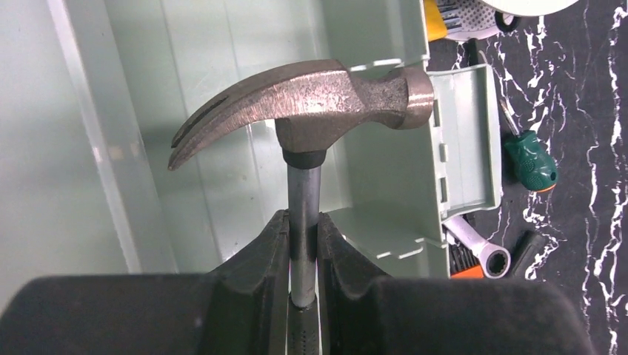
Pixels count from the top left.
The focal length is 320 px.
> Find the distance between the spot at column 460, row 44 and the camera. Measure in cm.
29.3 cm
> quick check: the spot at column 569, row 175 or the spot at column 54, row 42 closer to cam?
the spot at column 54, row 42
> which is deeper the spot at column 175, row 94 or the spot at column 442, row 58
the spot at column 442, row 58
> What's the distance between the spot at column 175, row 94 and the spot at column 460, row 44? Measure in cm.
25.3 cm
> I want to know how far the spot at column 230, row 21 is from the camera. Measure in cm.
23.2 cm
